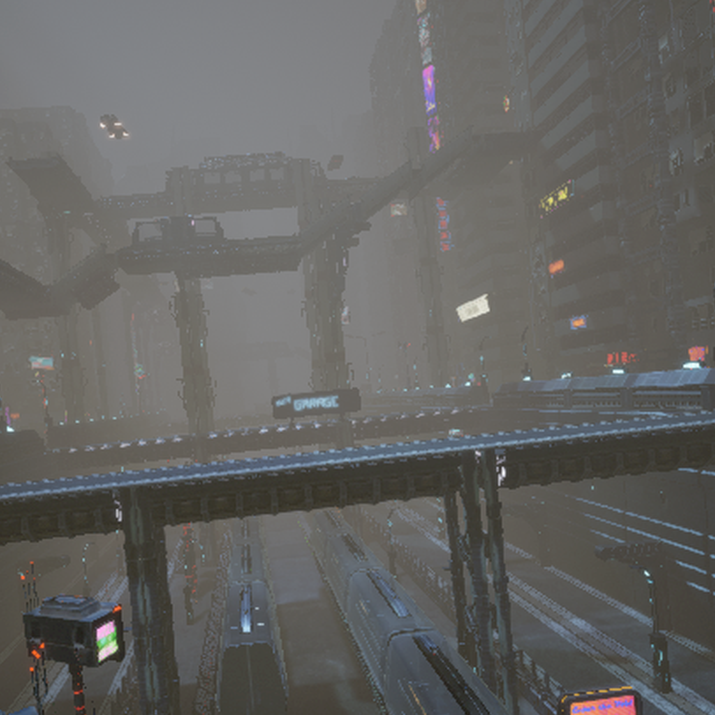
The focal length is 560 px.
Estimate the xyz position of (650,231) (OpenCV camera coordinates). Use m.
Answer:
(23.55, -10.03, 51.20)

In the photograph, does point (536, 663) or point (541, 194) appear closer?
point (536, 663)

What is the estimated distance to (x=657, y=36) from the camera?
47.7m

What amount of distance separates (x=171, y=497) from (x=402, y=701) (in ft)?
40.2

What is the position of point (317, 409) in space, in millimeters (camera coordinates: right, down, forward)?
(-3764, 4722, 49114)

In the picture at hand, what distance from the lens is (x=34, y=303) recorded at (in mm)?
51413

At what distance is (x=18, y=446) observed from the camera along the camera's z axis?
3982 centimetres

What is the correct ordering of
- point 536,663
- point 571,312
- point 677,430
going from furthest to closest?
point 571,312, point 536,663, point 677,430

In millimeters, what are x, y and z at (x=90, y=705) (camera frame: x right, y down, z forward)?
(-13636, 17801, 25897)

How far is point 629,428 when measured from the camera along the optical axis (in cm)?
2414

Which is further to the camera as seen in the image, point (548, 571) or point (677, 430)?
point (548, 571)

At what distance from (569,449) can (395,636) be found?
10.1 meters

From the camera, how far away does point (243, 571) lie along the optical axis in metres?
30.9

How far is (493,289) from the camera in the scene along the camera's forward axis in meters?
77.7

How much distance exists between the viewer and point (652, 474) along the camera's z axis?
33.2 meters

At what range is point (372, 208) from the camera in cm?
5970

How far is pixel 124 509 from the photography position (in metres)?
20.2

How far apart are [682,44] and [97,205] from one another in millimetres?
61246

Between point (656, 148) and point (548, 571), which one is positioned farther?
point (656, 148)

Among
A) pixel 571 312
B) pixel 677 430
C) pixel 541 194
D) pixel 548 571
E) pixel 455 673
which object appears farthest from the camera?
pixel 541 194

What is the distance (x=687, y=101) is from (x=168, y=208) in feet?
184

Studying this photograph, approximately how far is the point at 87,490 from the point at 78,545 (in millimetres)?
37991

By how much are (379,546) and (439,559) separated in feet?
22.4
